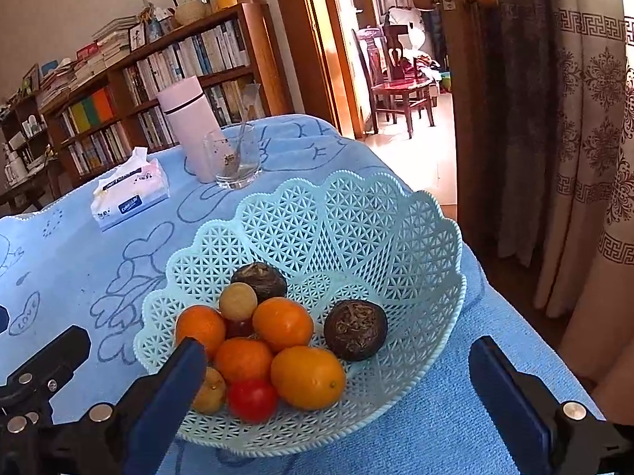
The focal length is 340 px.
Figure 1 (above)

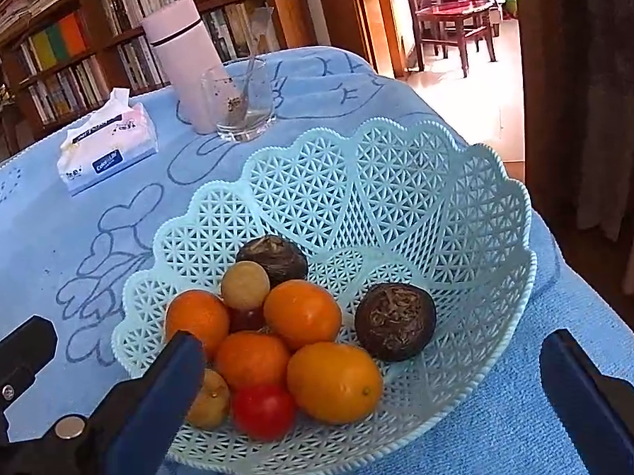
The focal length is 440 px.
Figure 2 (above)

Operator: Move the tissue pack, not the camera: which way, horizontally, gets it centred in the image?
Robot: right
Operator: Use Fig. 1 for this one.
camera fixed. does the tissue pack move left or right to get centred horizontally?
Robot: right
